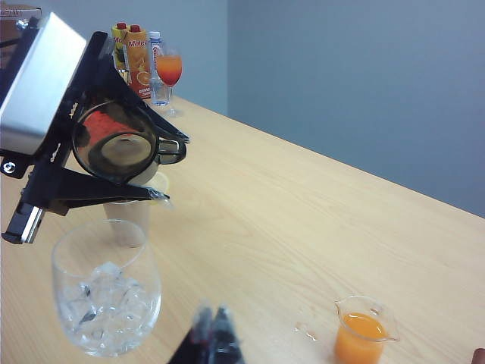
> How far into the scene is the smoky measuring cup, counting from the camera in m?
0.260m.
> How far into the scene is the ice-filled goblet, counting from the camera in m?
0.254m.
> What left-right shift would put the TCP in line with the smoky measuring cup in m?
0.093m to the left.
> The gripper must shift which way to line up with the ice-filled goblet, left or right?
Left.
